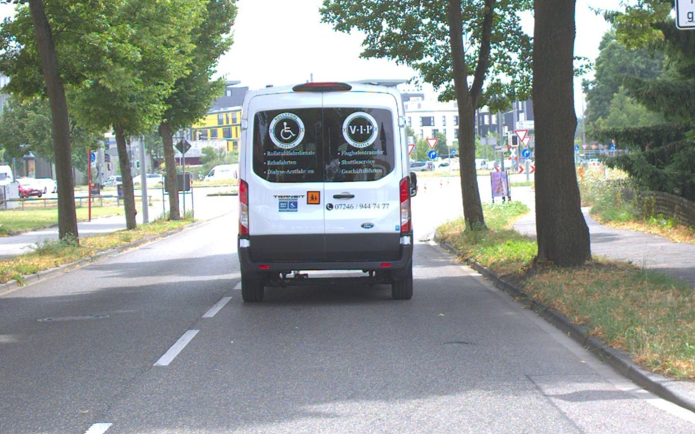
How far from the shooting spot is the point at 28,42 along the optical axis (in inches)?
1376

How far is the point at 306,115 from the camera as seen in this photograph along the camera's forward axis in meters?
17.6

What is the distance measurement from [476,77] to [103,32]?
806cm

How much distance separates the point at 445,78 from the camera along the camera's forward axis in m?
35.0

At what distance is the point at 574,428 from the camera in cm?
966

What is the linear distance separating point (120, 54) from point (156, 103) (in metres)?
9.28

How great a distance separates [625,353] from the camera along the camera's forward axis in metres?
12.9

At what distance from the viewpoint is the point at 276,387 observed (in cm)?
1169

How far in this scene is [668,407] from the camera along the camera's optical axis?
1055cm

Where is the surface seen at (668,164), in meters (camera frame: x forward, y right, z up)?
(45.54, 8.99, 1.46)

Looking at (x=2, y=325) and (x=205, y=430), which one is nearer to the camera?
(x=205, y=430)

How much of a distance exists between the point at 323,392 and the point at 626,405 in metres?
2.12

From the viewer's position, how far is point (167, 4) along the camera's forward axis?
4358 cm

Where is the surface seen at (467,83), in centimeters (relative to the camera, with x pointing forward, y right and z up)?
(3510, 260, 286)

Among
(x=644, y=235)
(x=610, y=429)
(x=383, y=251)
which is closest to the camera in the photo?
(x=610, y=429)

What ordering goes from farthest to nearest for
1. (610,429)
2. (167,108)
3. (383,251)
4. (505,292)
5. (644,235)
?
(167,108)
(644,235)
(505,292)
(383,251)
(610,429)

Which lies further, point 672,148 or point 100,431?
point 672,148

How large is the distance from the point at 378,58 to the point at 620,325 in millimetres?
20167

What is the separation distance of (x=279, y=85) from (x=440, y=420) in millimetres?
8263

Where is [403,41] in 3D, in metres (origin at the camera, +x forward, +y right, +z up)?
(33.44, 1.17, 3.60)

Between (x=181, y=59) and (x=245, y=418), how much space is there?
117ft

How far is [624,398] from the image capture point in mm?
10890

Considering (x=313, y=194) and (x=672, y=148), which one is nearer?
(x=313, y=194)
